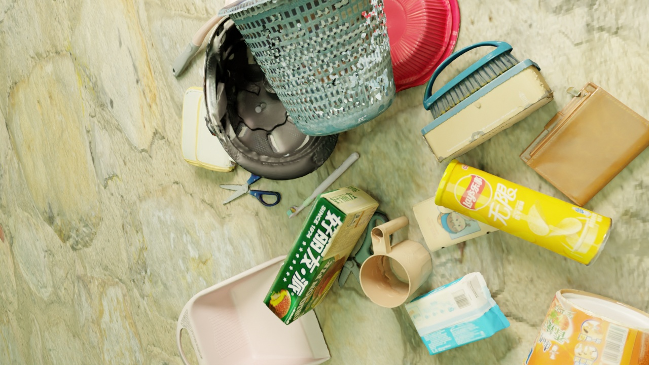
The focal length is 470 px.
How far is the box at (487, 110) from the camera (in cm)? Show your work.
Edges: (431, 148), (543, 76)
Real size across the view ≈ 18.3 cm
Apparent size = sqrt((543 - 431)^2 + (148 - 76)^2) = 133 px
Distance from the camera = focal length * real size / apparent size = 470 * 18.3 / 133 = 64.7 cm
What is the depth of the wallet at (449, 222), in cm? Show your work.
Edges: (429, 250), (497, 228)
Real size across the view ≈ 10.9 cm
Apparent size = sqrt((497 - 429)^2 + (250 - 228)^2) = 71 px
Distance from the camera = focal length * real size / apparent size = 470 * 10.9 / 71 = 72.2 cm
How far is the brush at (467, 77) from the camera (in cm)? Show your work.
Edges: (423, 105), (510, 45)
Real size across the view ≈ 15.2 cm
Apparent size = sqrt((510 - 423)^2 + (105 - 45)^2) = 106 px
Distance from the camera = focal length * real size / apparent size = 470 * 15.2 / 106 = 67.4 cm
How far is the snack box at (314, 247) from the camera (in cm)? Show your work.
Edges: (357, 187), (281, 320)
Real size across the view ≈ 26.0 cm
Apparent size = sqrt((357 - 281)^2 + (320 - 187)^2) = 153 px
Distance from the camera = focal length * real size / apparent size = 470 * 26.0 / 153 = 79.9 cm
